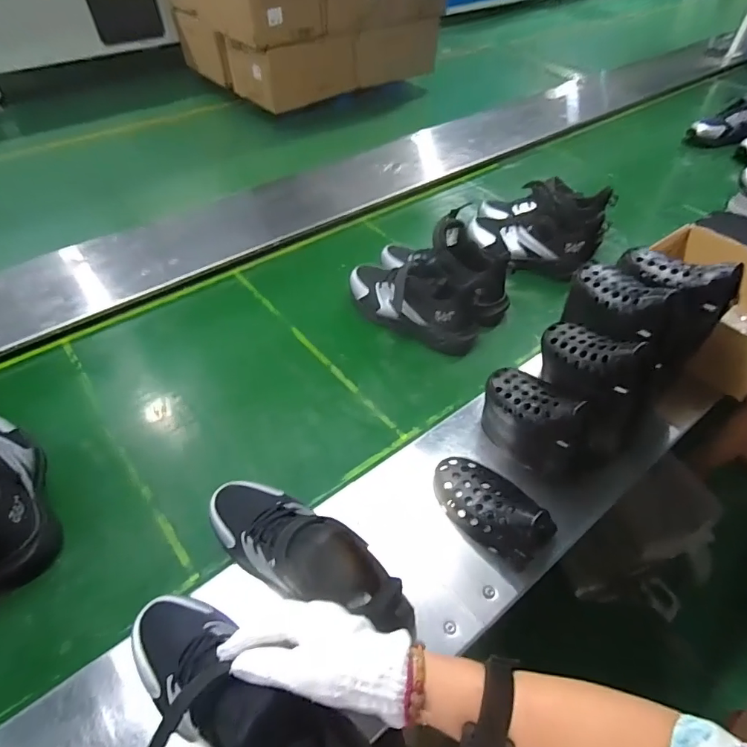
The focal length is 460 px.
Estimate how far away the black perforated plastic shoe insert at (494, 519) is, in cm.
56.4
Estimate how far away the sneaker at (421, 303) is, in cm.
79.3
